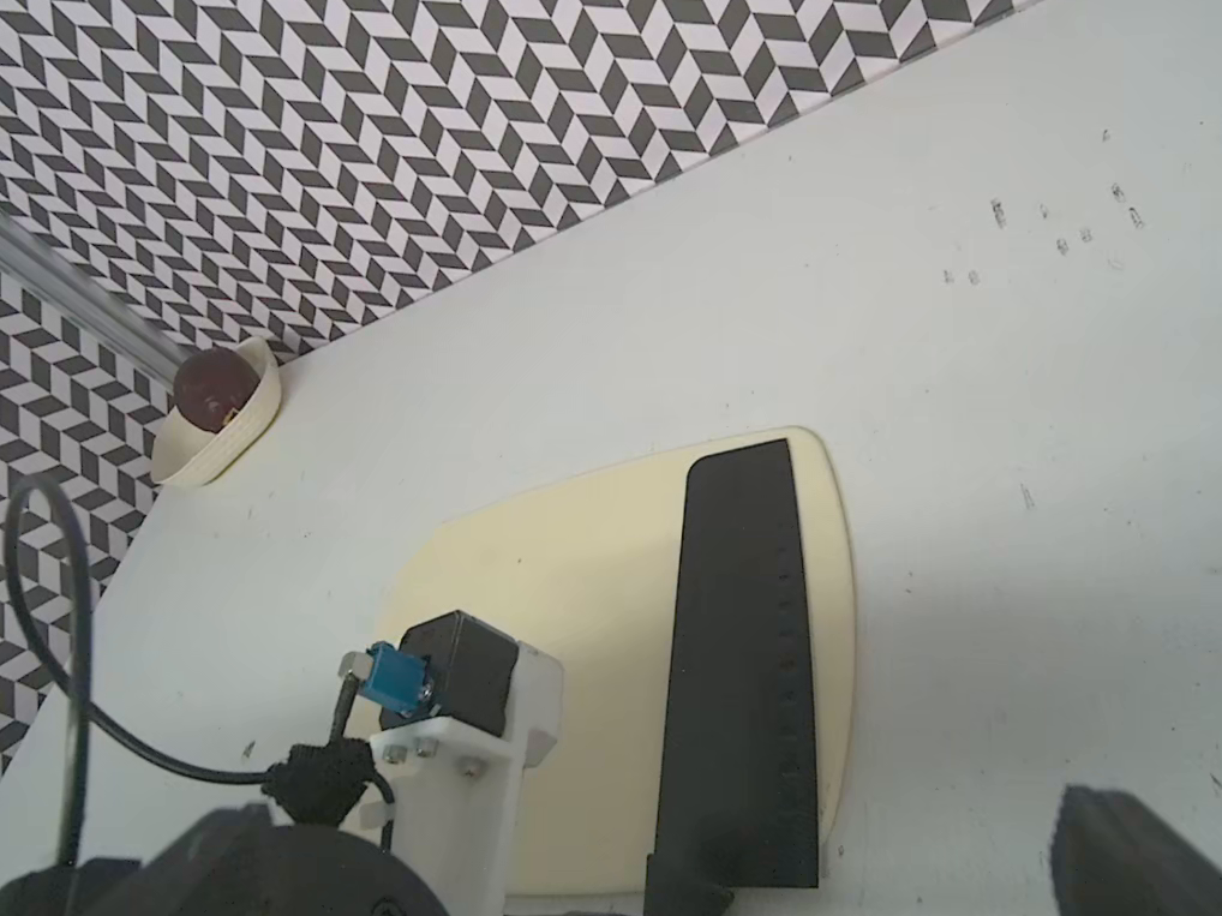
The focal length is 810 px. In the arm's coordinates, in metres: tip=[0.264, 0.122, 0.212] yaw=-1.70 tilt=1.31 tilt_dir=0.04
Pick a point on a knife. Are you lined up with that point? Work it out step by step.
Knife: at (743, 640)
Spot straight below the gripper: below the picture
Gap right in the picture ≈ -0.053 m
Gap up in the picture ≈ 0.130 m
Picture right, in the arm's axes = (cos(yaw), sin(yaw)) = (cos(-1.70), sin(-1.70)) = (-0.129, -0.992)
Picture up, in the arm's axes = (-sin(yaw), cos(yaw)) = (0.992, -0.129)
Move = gap right × picture right + gap up × picture up = -0.053 × (-0.129, -0.992) + 0.130 × (0.992, -0.129) = (0.136, 0.036) m
New position = tip + move = (0.264, 0.122) + (0.136, 0.036) = (0.400, 0.158) m
Length of the move = √(0.136² + 0.036²) = 0.141 m
Lined up (within 0.02 m)? 0.141 ≥ 0.02, so no
